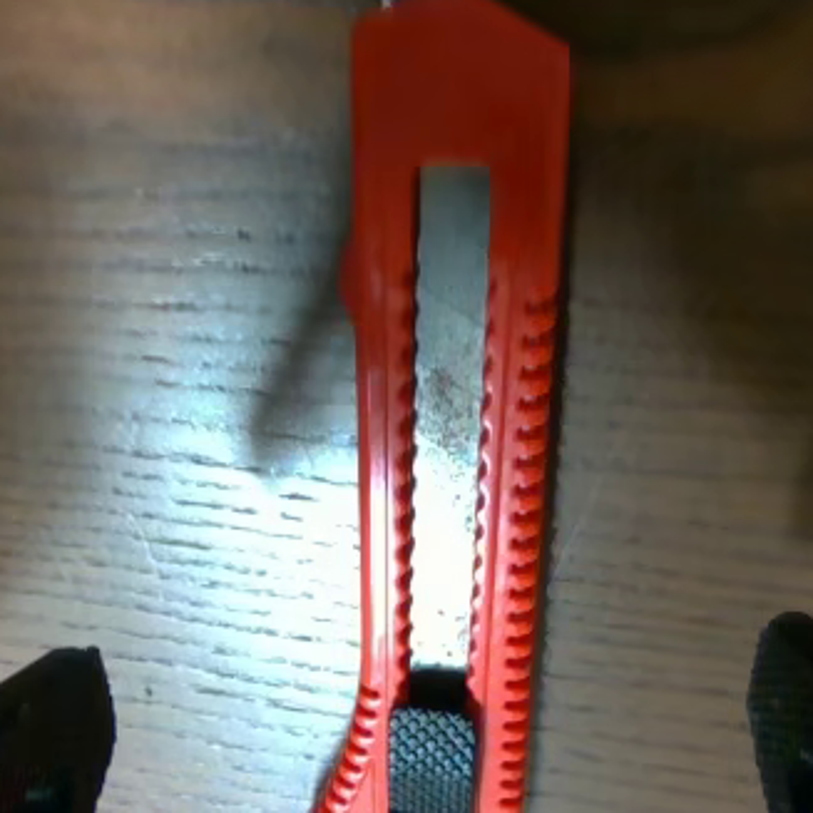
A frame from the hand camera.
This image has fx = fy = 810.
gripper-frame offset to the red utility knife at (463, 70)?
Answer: 0.6 cm to the right, 6.9 cm up, 2.1 cm forward.
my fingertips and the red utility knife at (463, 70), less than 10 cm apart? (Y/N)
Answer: Y.
